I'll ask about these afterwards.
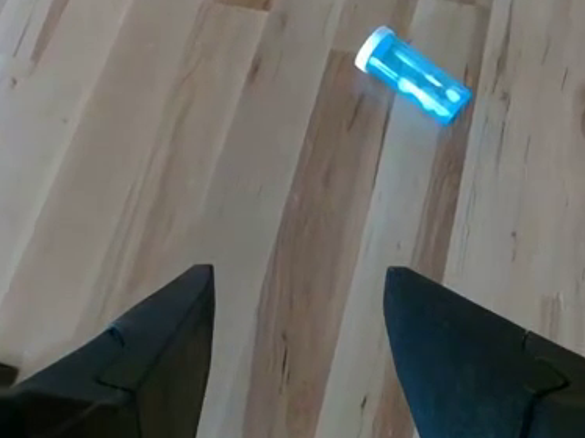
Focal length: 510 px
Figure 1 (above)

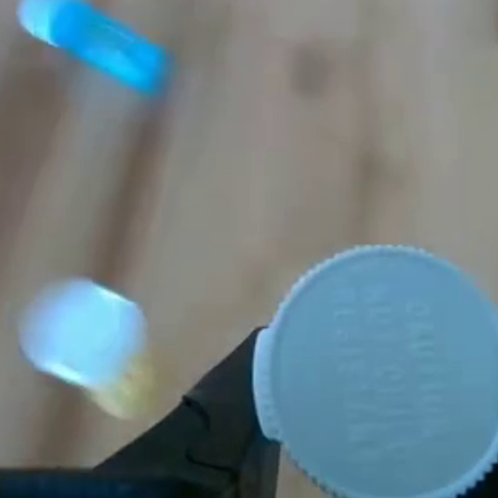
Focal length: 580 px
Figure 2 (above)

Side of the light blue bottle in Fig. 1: right.
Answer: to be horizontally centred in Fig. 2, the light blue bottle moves right.
